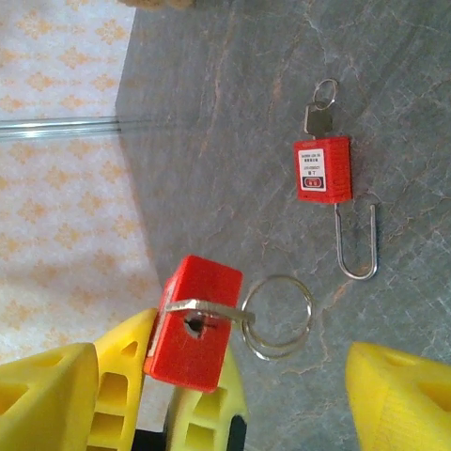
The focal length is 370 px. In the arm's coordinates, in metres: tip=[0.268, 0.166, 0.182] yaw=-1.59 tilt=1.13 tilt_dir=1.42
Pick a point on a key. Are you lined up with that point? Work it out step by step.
Key: at (208, 310)
Where the gripper would land if lowered vertically: right of the image
Error right in the image ~ -0.024 m
Error up in the image ~ 0.000 m
Image right, in the arm's axes = (cos(yaw), sin(yaw)) = (cos(-1.59), sin(-1.59)) = (-0.019, -1.000)
Image up, in the arm's axes = (-sin(yaw), cos(yaw)) = (1.000, -0.019)
Move = error right * image right + error up * image up = -0.024 * (-0.019, -1.000) + 0.000 * (1.000, -0.019) = (0.000, 0.024) m
New position = tip + move = (0.268, 0.166) + (0.000, 0.024) = (0.268, 0.190) m
Length of the move = sqrt(0.000**2 + 0.024**2) = 0.024 m
Lined up (within 0.02 m)? 0.024 >= 0.02, so no
